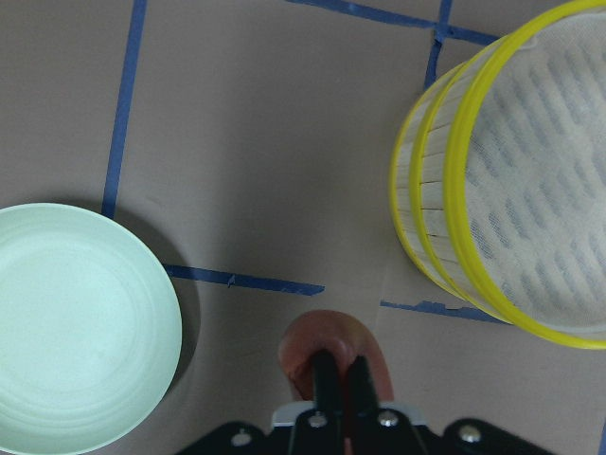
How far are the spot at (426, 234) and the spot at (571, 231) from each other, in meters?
About 0.104m.
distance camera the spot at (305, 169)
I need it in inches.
About 14.7in.
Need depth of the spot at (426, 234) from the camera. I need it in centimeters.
About 30.9cm.
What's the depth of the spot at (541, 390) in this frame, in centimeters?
About 41.5cm.
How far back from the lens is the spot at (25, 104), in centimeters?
About 34.7cm.
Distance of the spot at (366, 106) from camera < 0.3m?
No.
